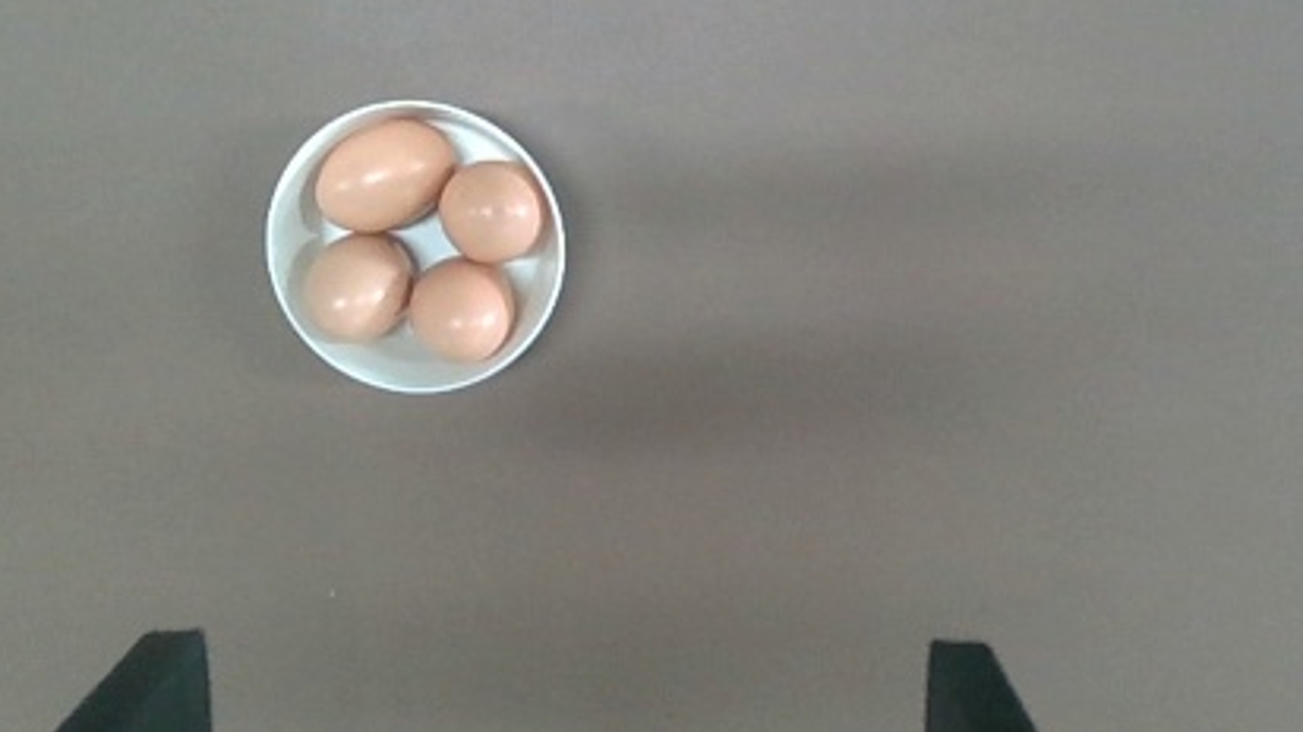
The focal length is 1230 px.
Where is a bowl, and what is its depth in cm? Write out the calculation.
Location: (395, 361)
Endpoints: (266, 247), (563, 247)
Size in pixels = 563 − 266 = 297 px
True size ≈ 12.1 cm
Depth = focal length × true size ÷ size in pixels = 1230 × 12.1 ÷ 297 = 50.1 cm
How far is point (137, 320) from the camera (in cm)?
53.6
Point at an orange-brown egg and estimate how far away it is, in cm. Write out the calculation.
Location: (496, 216)
Endpoints: (440, 211), (544, 211)
Size in pixels = 544 − 440 = 104 px
True size ≈ 4.2 cm
Depth = focal length × true size ÷ size in pixels = 1230 × 4.2 ÷ 104 = 49.7 cm
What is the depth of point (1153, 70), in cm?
51.7
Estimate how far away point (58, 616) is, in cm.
56.3
